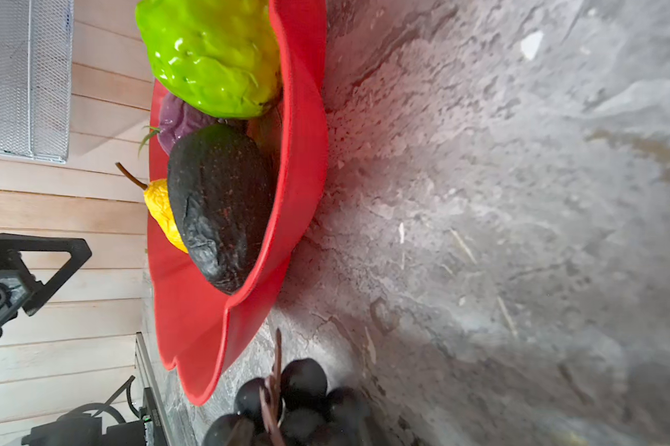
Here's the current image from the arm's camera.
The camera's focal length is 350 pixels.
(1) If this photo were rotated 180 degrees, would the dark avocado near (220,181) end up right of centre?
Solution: Yes.
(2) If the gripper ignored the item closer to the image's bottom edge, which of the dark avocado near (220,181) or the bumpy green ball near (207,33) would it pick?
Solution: The bumpy green ball.
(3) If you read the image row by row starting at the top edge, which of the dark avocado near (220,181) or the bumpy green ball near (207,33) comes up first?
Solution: The bumpy green ball.
